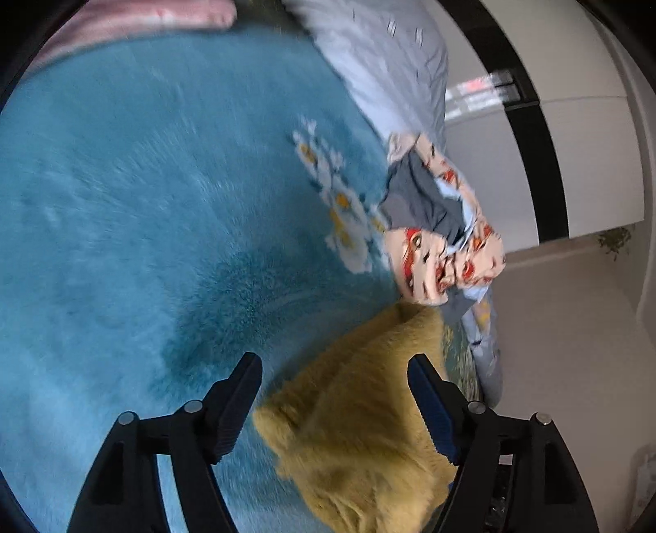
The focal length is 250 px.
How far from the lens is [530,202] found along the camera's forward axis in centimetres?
126.1

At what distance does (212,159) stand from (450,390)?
0.609ft

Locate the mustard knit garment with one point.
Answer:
(361,431)

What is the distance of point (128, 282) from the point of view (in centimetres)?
9.0

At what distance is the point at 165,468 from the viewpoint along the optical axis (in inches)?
3.06

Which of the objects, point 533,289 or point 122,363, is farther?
point 533,289

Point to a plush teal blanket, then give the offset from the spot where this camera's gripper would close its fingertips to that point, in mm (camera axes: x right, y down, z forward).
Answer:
[123, 205], offset (-105, -76, -40)

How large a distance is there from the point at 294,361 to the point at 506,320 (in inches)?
111.64

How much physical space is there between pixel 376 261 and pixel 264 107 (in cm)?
21.0

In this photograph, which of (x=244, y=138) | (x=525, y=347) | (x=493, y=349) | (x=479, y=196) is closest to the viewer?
(x=244, y=138)

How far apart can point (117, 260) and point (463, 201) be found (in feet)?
1.710

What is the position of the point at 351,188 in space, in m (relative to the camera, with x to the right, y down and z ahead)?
(0.024, -0.118, 0.286)

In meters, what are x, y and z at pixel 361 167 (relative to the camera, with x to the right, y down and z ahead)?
(0.042, -0.168, 0.323)

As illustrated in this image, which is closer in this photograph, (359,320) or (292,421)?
(292,421)

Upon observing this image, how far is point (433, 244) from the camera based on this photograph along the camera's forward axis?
0.425m

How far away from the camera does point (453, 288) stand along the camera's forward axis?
1.635 ft

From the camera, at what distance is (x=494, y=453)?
4.9 cm

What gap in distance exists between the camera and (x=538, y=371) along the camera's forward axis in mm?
1623

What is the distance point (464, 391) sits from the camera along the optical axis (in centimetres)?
58.1
